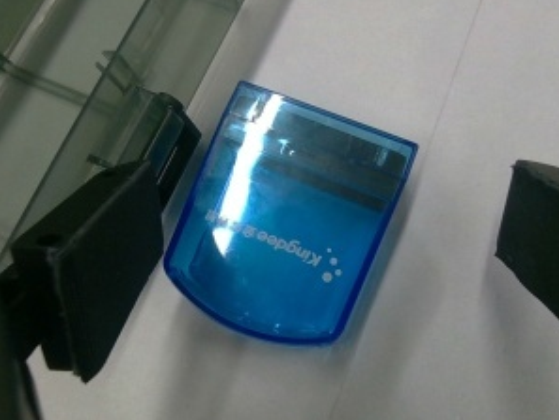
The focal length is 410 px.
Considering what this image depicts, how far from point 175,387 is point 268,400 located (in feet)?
0.085

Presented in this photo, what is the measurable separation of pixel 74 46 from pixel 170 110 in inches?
2.52

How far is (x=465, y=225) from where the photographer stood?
0.117 m

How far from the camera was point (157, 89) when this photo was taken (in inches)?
4.19

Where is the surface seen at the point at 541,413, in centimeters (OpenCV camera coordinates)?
(7.0, 5.5, 10.4)

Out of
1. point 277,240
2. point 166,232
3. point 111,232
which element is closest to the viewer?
point 111,232

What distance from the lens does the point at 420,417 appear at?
10.6 centimetres

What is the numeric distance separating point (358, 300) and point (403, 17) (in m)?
0.094

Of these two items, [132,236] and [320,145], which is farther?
[320,145]

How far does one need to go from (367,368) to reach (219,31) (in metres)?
0.111

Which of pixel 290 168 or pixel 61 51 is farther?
pixel 61 51

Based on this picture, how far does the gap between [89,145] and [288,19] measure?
3.25 inches

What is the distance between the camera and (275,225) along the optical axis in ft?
0.332

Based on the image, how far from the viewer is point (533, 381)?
4.15 inches

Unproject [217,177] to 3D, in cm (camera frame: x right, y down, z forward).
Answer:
(-1.6, -0.8, 10.5)

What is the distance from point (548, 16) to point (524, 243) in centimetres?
9.1

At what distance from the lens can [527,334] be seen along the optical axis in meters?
0.108

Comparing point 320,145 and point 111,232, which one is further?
point 320,145

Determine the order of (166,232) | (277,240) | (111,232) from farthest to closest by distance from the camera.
(166,232) > (277,240) > (111,232)

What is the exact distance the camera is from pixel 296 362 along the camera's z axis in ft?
0.369

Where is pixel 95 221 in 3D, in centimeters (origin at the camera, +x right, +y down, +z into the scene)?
(-3.1, 0.2, 7.1)

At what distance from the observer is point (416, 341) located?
0.111m

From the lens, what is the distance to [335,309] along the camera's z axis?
0.315 feet
